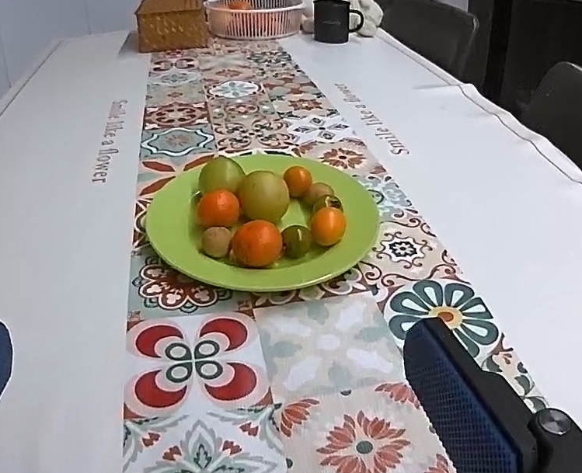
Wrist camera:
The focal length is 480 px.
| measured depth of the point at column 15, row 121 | 26.4 inches |
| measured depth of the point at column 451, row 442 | 3.7 inches |
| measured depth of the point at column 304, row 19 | 43.9 inches |
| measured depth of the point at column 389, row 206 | 19.6 inches |
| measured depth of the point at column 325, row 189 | 18.3 inches |
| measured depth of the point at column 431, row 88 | 31.7 inches |
